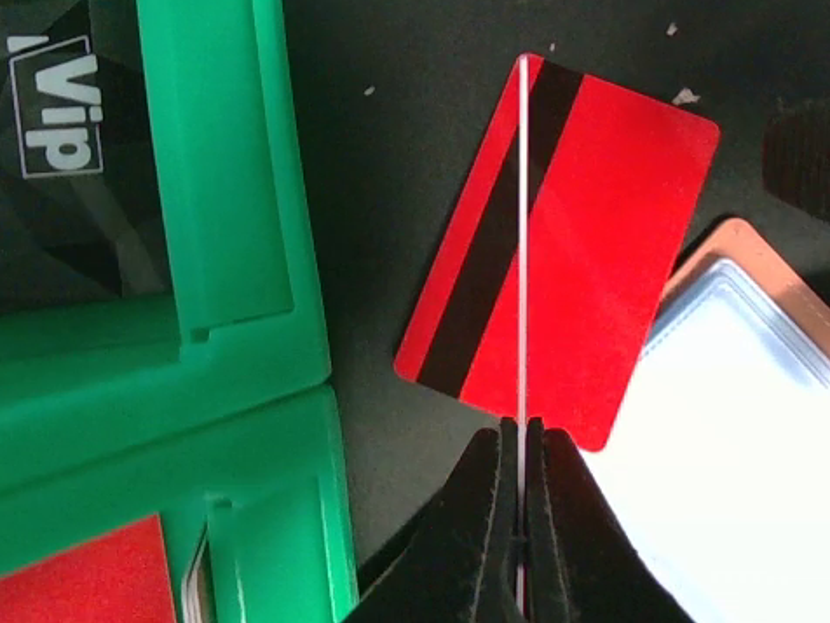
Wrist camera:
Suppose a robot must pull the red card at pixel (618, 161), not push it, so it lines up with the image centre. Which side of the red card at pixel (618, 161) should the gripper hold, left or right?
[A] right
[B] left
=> [B]
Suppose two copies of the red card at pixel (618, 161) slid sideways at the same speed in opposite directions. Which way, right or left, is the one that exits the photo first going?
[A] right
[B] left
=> [A]
